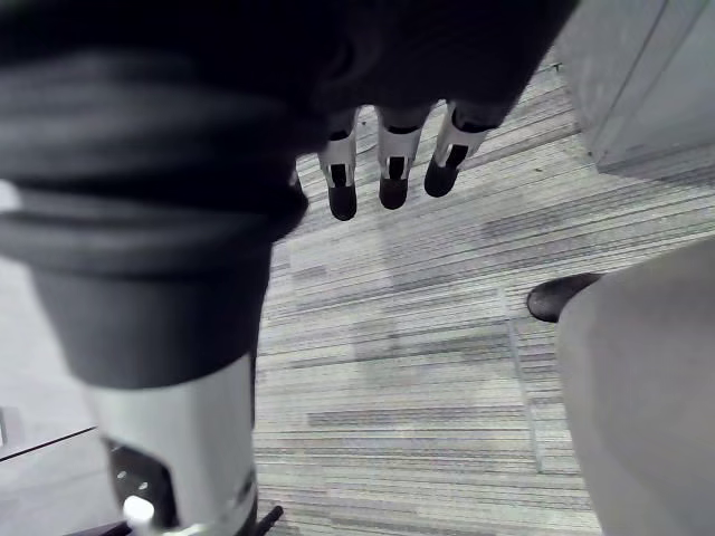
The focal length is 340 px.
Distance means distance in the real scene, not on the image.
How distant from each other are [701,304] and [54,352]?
3.580 feet

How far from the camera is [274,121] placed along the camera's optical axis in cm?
4.2

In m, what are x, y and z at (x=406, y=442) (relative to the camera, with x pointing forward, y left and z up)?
(0.650, -0.111, -0.316)

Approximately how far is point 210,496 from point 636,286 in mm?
215

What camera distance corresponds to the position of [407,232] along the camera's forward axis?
2.101ft

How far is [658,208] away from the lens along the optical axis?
46.8 centimetres

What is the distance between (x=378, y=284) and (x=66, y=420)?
0.801 meters

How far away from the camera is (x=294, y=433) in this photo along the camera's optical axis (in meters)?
0.778

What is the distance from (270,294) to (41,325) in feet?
1.802

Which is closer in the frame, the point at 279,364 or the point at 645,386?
the point at 645,386

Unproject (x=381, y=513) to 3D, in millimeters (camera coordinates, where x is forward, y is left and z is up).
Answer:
(678, -66, -474)

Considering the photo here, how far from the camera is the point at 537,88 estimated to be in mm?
535

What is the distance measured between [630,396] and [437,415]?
19.98 inches

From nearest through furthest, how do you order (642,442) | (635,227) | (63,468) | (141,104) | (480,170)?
(141,104) → (642,442) → (635,227) → (480,170) → (63,468)

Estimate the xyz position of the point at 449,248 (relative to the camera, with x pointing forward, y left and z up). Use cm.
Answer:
(60.2, -18.2, 5.7)

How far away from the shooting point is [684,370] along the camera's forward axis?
0.443 feet

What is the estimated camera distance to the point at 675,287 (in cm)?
15.3

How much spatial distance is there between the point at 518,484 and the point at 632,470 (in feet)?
1.672

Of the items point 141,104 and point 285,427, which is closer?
point 141,104

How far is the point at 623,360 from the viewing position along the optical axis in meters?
0.163

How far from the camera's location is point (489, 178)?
1.867 ft

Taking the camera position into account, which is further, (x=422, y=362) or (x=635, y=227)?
(x=422, y=362)

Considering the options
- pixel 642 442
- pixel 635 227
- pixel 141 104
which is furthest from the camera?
pixel 635 227
